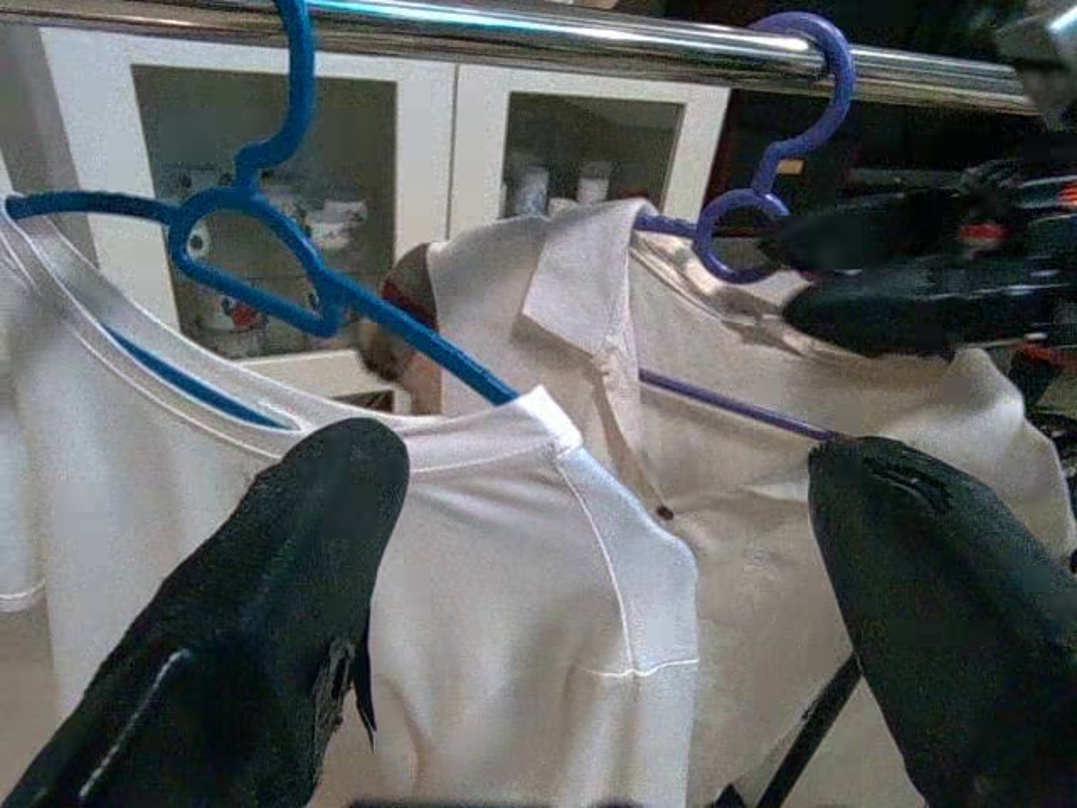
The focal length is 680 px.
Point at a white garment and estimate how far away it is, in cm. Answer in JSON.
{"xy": [532, 618], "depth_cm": 27.4}
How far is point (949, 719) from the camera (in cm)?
7.0
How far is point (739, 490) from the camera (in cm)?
37.0
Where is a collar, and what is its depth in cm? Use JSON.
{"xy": [581, 273], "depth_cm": 34.4}
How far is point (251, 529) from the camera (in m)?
0.071
